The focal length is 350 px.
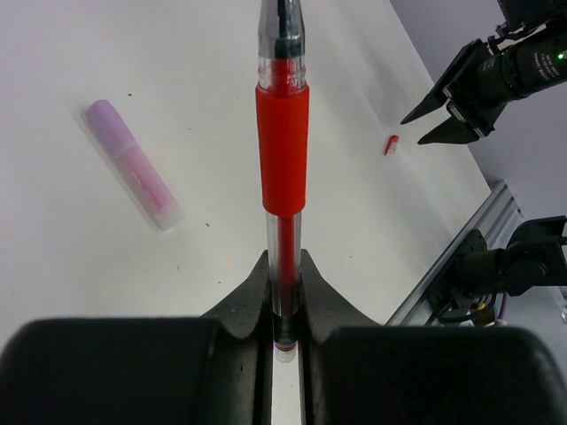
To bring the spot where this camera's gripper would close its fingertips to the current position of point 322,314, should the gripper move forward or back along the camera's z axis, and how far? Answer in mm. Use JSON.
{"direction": "back", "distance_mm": 67}

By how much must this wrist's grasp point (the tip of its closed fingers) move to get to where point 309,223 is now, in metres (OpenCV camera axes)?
(0.025, -0.008, 0.243)

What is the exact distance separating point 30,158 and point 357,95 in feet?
1.351

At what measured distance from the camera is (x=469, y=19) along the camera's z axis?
0.640m

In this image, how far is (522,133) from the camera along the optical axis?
2.178 ft

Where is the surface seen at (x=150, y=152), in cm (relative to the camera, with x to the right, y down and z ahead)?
(-12.4, -5.5, 30.9)

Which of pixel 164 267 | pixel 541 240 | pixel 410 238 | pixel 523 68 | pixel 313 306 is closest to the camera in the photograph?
pixel 313 306

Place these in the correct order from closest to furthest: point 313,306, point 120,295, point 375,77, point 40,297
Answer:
point 313,306 < point 40,297 < point 120,295 < point 375,77

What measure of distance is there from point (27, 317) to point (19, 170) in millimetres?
105

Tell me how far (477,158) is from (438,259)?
341 mm

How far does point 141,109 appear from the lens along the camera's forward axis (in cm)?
31.5

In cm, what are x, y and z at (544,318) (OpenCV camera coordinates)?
(49.3, 20.1, 66.1)

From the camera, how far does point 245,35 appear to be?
1.360ft

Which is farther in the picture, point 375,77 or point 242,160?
point 375,77

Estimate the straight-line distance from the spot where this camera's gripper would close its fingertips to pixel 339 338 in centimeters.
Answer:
10.9

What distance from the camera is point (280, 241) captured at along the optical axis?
0.294 ft

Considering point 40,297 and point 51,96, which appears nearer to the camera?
point 40,297

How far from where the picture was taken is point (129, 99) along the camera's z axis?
0.311 meters

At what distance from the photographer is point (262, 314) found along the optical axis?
8.8 cm

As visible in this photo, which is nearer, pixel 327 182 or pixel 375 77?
pixel 327 182

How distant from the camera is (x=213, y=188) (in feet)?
1.102

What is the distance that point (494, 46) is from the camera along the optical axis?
1.353 ft

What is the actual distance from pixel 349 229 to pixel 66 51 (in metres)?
0.334

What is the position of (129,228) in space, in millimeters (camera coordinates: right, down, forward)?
(-129, 12, 282)

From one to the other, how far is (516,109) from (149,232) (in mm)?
690

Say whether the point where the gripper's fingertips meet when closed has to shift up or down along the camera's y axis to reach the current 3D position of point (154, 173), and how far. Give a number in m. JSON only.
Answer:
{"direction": "up", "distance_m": 0.053}

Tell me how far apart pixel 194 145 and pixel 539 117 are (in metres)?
0.641
